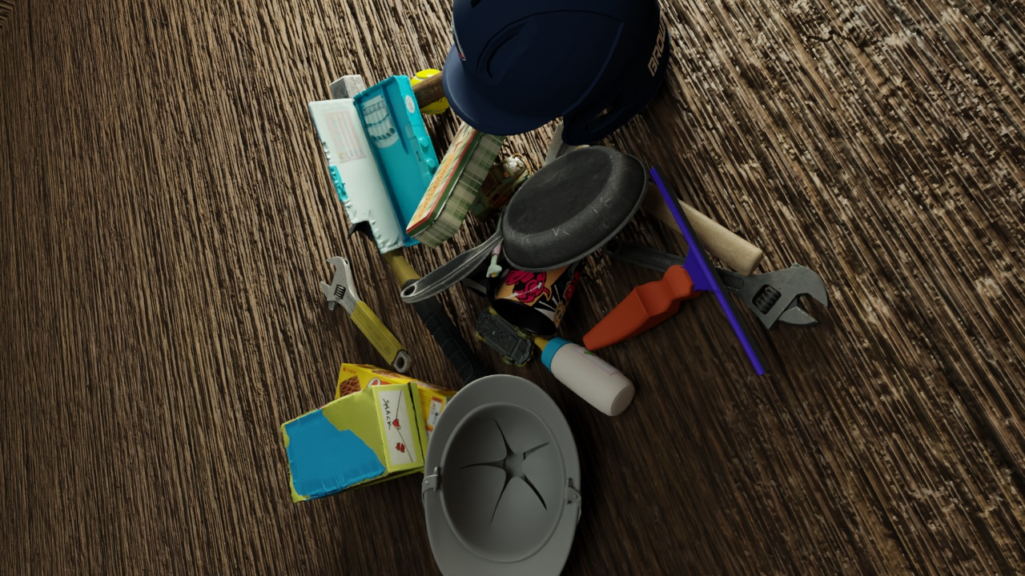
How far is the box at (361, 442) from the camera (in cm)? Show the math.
Opposite edges: (286, 458), (422, 421)
Real span across the view ≈ 19.3 cm
Span in pixels = sqrt((422 - 286)^2 + (458 - 421)^2) = 141 px
Focal length ≈ 730 px
Depth = focal length * real span / span in pixels = 730 * 19.3 / 141 = 99.9 cm
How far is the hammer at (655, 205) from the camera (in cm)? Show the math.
Opposite edges: (551, 140), (755, 269)
Real span across the view ≈ 28.2 cm
Span in pixels = sqrt((755 - 551)^2 + (269 - 140)^2) = 241 px
Depth = focal length * real span / span in pixels = 730 * 28.2 / 241 = 85.4 cm
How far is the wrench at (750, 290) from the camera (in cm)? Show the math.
Opposite edges: (609, 254), (823, 281)
Real span across the view ≈ 23.7 cm
Span in pixels = sqrt((823 - 609)^2 + (281 - 254)^2) = 216 px
Depth = focal length * real span / span in pixels = 730 * 23.7 / 216 = 80.1 cm
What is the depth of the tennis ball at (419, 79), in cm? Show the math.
Opposite edges: (422, 69), (435, 115)
Real span across the view ≈ 7.0 cm
Span in pixels = sqrt((435 - 422)^2 + (115 - 69)^2) = 48 px
Depth = focal length * real span / span in pixels = 730 * 7.0 / 48 = 106.5 cm
